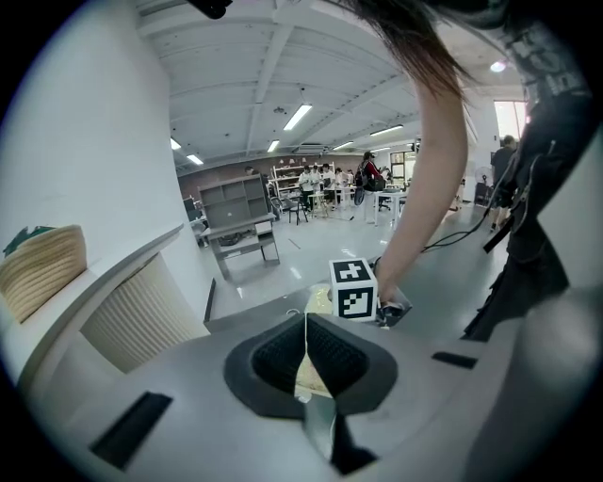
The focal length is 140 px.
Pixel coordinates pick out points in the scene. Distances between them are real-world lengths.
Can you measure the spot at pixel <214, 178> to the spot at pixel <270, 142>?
2.3 metres.
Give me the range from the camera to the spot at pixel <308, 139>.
4.3 metres.
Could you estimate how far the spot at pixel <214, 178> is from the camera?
4.2 metres.
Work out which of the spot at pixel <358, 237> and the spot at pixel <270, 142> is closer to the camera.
The spot at pixel <358, 237>.
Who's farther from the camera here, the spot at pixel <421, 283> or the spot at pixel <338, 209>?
The spot at pixel <338, 209>.
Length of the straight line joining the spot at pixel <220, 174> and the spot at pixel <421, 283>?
5.7 metres.
